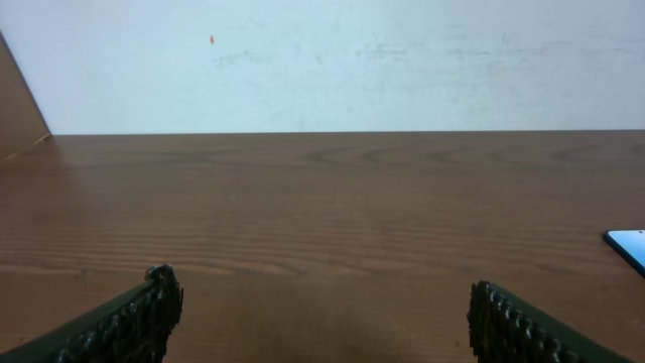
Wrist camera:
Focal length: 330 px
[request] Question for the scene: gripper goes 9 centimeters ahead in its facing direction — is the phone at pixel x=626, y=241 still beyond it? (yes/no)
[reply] yes
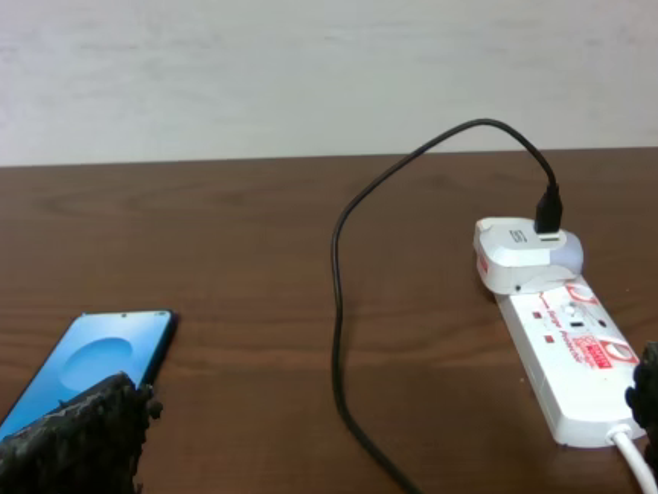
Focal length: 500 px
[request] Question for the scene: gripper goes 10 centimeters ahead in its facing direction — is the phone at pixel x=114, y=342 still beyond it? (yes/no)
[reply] yes
